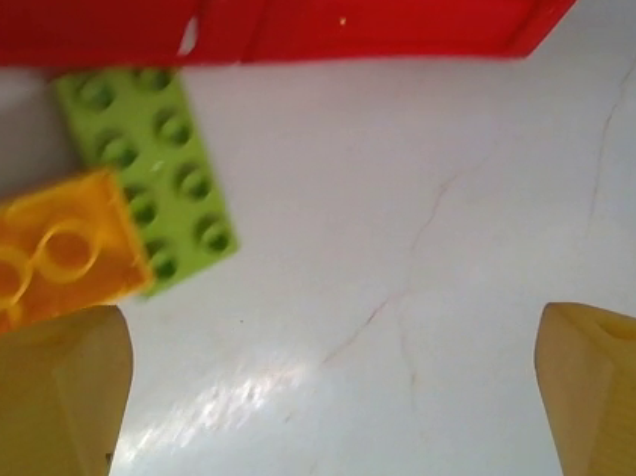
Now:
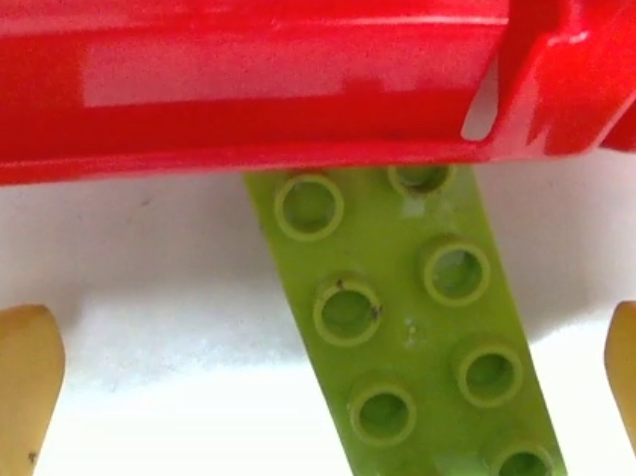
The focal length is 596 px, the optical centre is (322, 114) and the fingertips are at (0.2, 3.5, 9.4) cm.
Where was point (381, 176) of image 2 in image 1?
[134, 80]
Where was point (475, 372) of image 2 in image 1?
[190, 186]
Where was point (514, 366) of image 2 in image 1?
[209, 183]
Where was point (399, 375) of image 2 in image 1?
[150, 189]
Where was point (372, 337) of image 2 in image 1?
[134, 166]
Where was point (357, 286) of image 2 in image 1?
[125, 137]
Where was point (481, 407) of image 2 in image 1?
[193, 205]
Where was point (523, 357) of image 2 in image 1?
[213, 178]
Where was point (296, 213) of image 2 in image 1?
[88, 99]
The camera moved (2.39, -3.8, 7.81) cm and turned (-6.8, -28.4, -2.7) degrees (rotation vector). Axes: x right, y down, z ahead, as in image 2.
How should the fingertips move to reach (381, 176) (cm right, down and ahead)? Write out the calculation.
Same point in image 1: (134, 80)
Lens distortion: small
Without the rotation = (134, 80) rotated by (6.8, 28.4, 2.7) degrees = (440, 7)
Disparity in y = 7 - 176 = -169 px
Pixels from centre = 7 - 114 = -107 px
Depth = (focal length × move down - pixels from centre × move ahead) / disparity = (596 × (-3.8) - (-107) × 7.81) / (-169) = (-2264.8 - (-835.67)) / (-169) = -1429.13 / (-169) = 8.5 cm
Right of the camera = (x - centre x) × depth / focal length = (381 - 322) × 8.5 / 596 = 0.8 cm
Down from the camera = (y - centre y) × depth / focal length = (176 - 114) × 8.5 / 596 = 0.9 cm
From the fingertips = (right, down, depth) - fingertips = (0.8, 0.9, 8.5) - (0.2, 3.5, 9.4) = (0.6, -2.6, -0.9) cm
Between the fingers? no
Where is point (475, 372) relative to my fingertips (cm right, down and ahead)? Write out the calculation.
Same point in image 1: (190, 186)
Lens distortion: small
Without the rotation = (190, 186) rotated by (6.8, 28.4, 2.7) degrees = (490, 115)
Disparity in y = 115 - 372 = -257 px
Pixels from centre = 115 - 114 = 1 px
Depth = (focal length × move down - pixels from centre × move ahead) / disparity = (596 × (-3.8) - 1 × 7.81) / (-257) = (-2264.8 - 7.81) / (-257) = -2272.61 / (-257) = 8.8 cm
Right of the camera = (x - centre x) × depth / focal length = (475 - 322) × 8.8 / 596 = 2.3 cm
Down from the camera = (y - centre y) × depth / focal length = (372 - 114) × 8.8 / 596 = 3.8 cm
From the fingertips = (right, down, depth) - fingertips = (2.3, 3.8, 8.8) - (0.2, 3.5, 9.4) = (2.1, 0.3, -0.6) cm
Between the fingers? maybe
